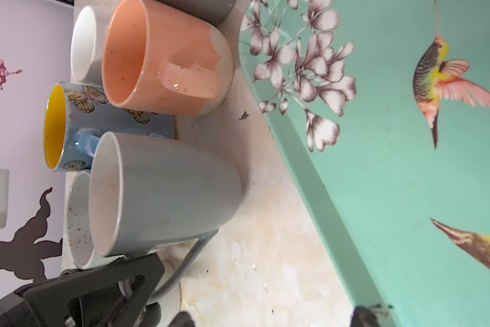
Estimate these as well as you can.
From the wrist camera's view, if the gripper slides right, is it moving toward or away from the mug?
Away from.
If the next step is backing off from the mug, which way, right or left in the camera image, should the gripper head?
Right.
